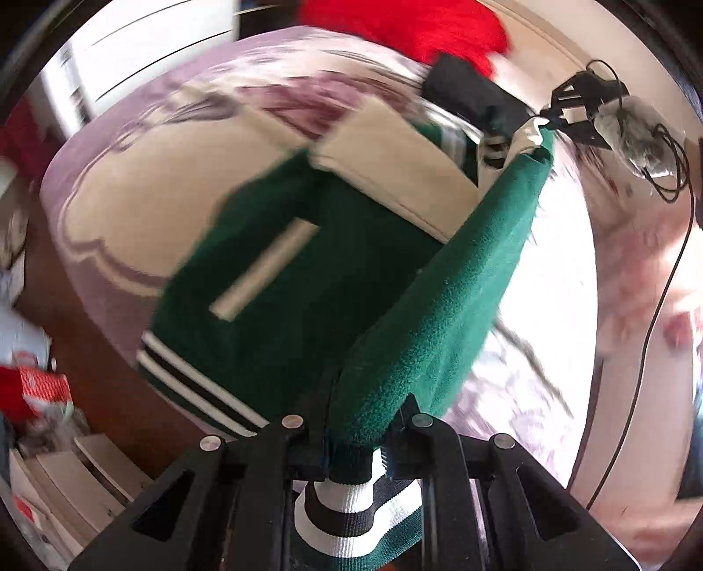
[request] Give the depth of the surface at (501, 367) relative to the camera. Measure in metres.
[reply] 0.311 m
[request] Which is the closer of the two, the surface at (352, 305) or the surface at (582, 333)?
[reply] the surface at (352, 305)
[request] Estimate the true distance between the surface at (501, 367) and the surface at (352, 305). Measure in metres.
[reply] 0.243 m
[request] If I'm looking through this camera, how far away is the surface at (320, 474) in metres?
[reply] 0.060 m
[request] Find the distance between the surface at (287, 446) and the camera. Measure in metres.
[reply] 0.064 m
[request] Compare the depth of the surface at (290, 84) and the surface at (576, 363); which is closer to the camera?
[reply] the surface at (576, 363)
